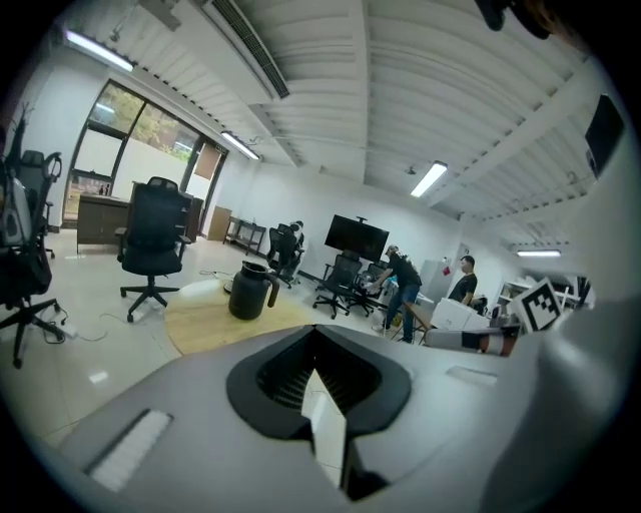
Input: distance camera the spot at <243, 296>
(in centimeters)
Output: I'd estimate 49.3 centimeters.
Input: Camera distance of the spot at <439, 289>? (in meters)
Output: I'd estimate 2.585 meters.
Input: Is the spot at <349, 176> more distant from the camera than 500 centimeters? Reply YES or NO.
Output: NO
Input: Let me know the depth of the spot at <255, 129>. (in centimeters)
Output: 267.3 centimeters, roughly.
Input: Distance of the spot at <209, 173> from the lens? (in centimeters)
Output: Approximately 336.9 centimeters.
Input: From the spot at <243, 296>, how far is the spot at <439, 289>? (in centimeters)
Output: My estimate is 350.5 centimeters.
